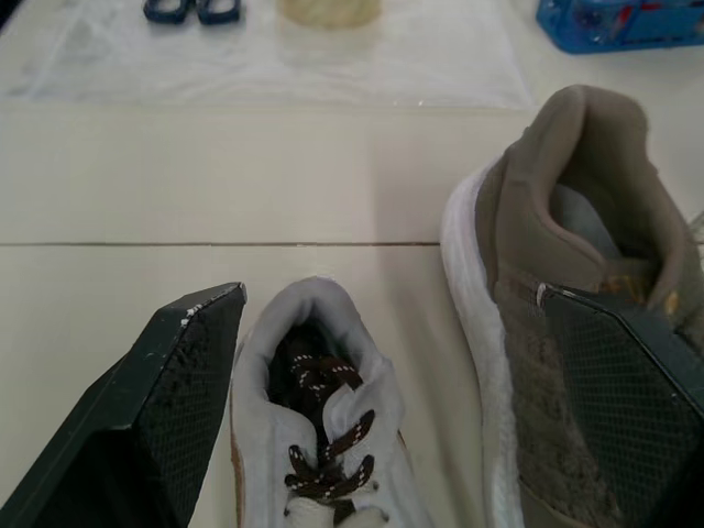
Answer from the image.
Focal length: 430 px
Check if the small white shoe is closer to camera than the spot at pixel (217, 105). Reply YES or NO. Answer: YES
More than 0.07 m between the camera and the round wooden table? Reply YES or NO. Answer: no round wooden table visible
